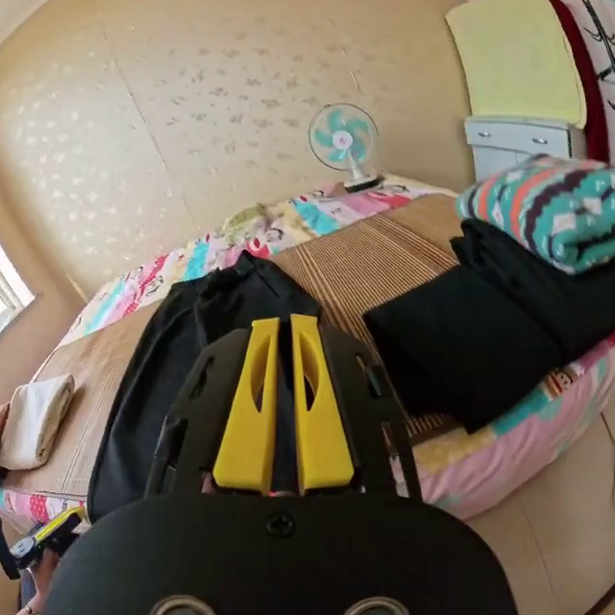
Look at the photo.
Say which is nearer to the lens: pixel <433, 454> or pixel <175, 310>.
Pixel <433, 454>
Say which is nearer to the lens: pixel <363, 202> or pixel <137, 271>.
Pixel <363, 202>
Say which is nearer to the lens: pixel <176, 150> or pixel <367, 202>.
Pixel <367, 202>
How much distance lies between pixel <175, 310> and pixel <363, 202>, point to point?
36.6 inches
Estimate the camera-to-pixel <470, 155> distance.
61.6 inches
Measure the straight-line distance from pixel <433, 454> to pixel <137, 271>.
72.8 inches
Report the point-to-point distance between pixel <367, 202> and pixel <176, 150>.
46.4 inches
